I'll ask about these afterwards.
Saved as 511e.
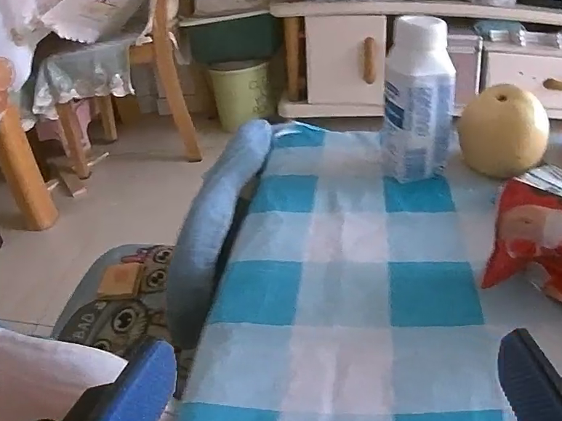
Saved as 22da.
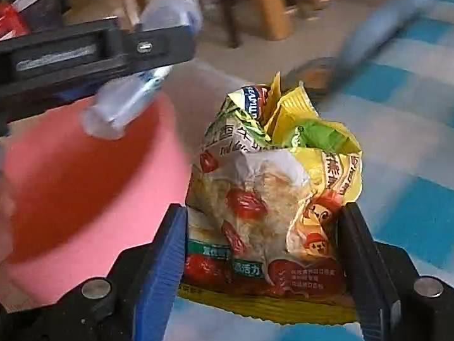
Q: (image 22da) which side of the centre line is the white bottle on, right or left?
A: left
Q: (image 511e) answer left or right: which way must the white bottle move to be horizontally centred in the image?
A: left
